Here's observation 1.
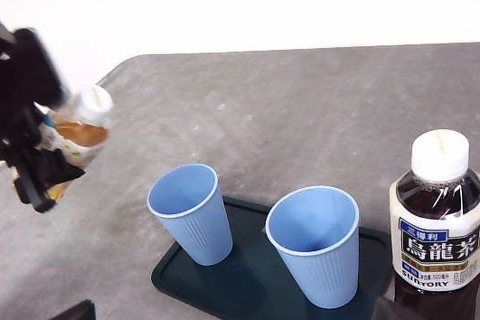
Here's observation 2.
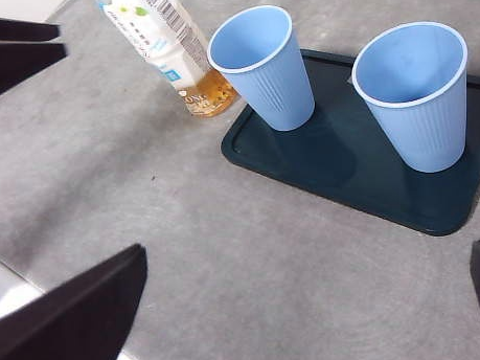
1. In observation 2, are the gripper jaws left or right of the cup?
Left
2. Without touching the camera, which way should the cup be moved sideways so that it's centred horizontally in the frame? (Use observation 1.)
Left
